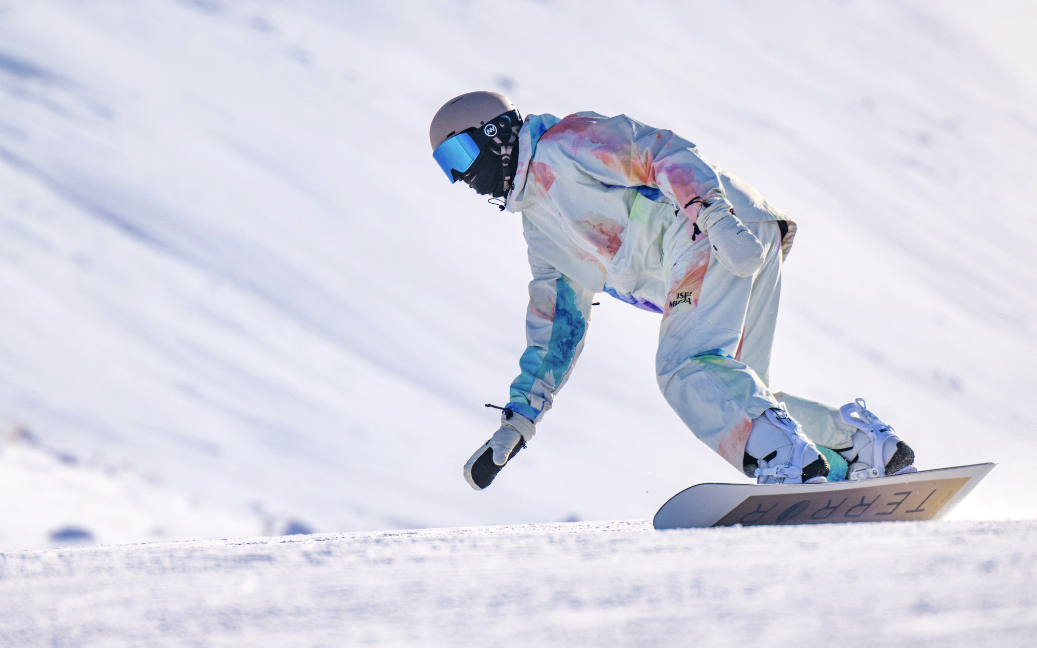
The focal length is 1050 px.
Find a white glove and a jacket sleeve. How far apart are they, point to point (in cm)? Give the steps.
White glove: at (730, 238), depth ≈ 229.6 cm
Jacket sleeve: at (549, 338), depth ≈ 285.7 cm
Gap across the image ≈ 44.1 cm
Depth gap = 285.7 - 229.6 = 56.1 cm
Total distance = √(gap across the image² + depth gap²) = √(44.1² + 56.1²) = 71.4 cm
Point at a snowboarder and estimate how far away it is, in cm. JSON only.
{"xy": [653, 265], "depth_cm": 262.4}
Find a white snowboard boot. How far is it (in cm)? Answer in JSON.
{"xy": [873, 446], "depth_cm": 247.0}
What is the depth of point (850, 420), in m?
2.510
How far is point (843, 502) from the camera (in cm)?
210.1
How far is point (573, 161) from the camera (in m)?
2.561
